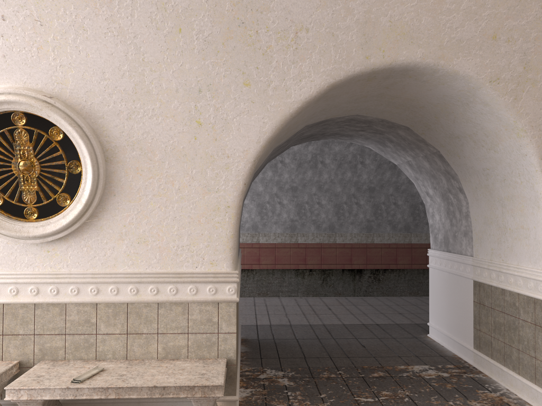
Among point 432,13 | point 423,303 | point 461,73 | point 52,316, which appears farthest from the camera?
point 423,303

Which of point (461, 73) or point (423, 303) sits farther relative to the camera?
point (423, 303)

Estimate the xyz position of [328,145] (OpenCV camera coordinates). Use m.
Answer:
(1.38, -1.38, 11.25)

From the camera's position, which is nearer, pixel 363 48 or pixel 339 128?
pixel 363 48

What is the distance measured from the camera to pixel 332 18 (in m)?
3.31

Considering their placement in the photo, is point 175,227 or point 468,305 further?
point 468,305

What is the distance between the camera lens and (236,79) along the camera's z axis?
3543 millimetres

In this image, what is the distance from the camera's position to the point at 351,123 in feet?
19.3

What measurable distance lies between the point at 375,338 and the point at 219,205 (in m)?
3.72

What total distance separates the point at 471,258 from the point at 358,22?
3.28 metres

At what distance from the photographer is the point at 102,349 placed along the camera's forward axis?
12.7 ft

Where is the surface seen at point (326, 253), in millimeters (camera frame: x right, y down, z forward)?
(1440, 1316, 12220)

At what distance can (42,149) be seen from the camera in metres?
4.17

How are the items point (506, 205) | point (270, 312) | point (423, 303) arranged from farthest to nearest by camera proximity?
point (423, 303)
point (270, 312)
point (506, 205)

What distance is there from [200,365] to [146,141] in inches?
72.0

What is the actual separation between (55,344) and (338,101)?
128 inches

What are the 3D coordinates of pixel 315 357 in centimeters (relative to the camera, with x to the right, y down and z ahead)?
(54, 185, 563)

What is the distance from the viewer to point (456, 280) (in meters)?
5.80

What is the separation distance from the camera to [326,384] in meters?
4.72

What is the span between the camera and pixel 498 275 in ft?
15.9

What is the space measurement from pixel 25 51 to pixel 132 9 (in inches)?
33.8

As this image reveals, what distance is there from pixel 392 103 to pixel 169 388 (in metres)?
3.32

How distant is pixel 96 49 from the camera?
3.38 m
